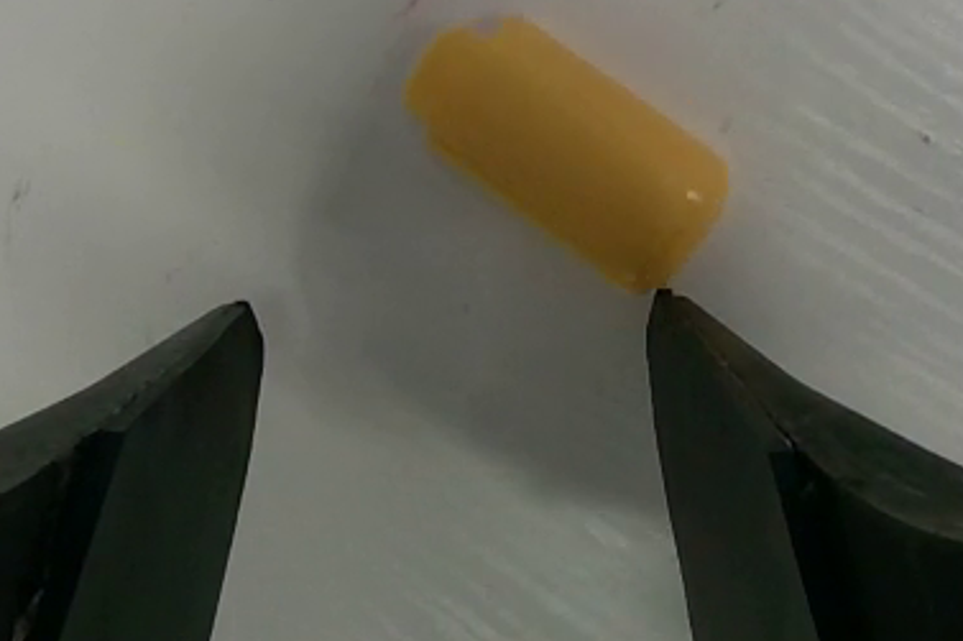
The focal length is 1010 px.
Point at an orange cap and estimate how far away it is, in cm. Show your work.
Pixel: (514, 108)
Endpoints: (432, 46), (698, 241)
Span in pixels = sqrt((698 - 432)^2 + (241 - 46)^2) = 330 px
Real span: about 4.8 cm
Depth = focal length * real span / span in pixels = 1010 * 4.8 / 330 = 14.7 cm
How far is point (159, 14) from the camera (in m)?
0.165
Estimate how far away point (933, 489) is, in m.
0.078
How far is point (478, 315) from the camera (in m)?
0.158
